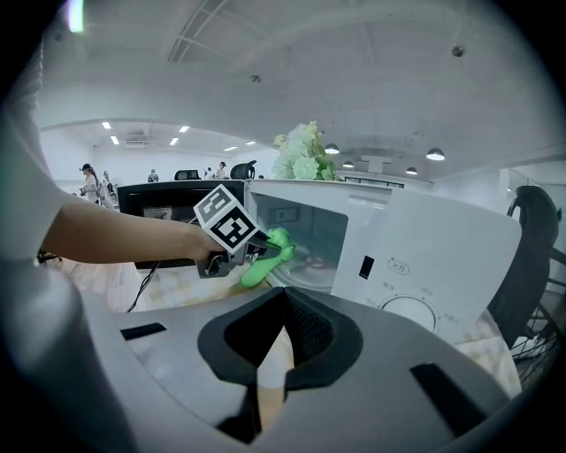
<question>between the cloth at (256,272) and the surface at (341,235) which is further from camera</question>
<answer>The surface at (341,235)</answer>
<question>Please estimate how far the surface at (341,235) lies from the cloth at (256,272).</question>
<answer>~0.30 m</answer>
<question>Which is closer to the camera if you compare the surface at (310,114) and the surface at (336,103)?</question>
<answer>The surface at (336,103)</answer>
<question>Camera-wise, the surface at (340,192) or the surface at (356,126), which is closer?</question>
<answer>The surface at (340,192)</answer>
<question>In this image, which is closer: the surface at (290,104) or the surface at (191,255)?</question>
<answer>The surface at (191,255)</answer>
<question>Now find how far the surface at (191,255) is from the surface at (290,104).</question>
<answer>~4.30 m</answer>
